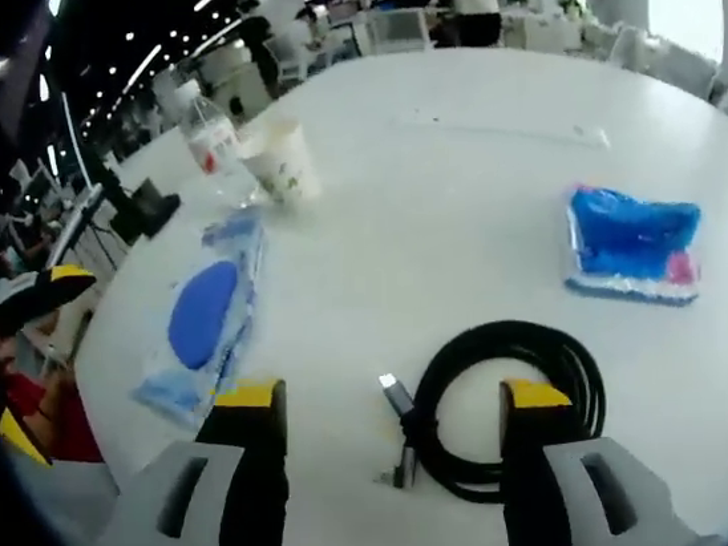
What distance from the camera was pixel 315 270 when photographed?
0.229m

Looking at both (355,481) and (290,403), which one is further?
(290,403)

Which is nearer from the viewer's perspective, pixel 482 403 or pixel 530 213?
pixel 482 403

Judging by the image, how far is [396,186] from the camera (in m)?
0.264

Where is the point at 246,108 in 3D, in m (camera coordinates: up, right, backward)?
(2.620, -1.977, -3.724)

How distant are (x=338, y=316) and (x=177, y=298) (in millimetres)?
187

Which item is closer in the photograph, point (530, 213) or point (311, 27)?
point (530, 213)

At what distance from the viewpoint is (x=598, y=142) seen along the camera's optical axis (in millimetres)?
223

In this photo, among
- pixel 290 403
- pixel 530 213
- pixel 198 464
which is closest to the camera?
pixel 198 464

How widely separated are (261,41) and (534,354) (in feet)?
11.701

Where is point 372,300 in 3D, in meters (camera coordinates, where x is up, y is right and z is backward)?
(-0.019, 0.006, -0.196)

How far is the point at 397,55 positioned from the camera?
2.234 ft

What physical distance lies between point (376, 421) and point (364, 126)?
37.2cm

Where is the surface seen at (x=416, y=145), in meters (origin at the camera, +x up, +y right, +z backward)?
(0.149, 0.059, -0.301)

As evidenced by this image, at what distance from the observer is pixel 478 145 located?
270 mm

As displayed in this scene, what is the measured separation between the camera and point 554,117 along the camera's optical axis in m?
0.272

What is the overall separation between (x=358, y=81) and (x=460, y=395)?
2.193 ft

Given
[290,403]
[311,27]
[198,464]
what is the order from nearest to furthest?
[198,464]
[290,403]
[311,27]

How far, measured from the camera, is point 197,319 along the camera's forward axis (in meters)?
0.224

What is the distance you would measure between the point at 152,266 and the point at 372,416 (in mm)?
388

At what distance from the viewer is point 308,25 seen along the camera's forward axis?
1.901 m

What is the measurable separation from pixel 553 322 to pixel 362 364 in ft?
0.406

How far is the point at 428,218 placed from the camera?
0.226 metres
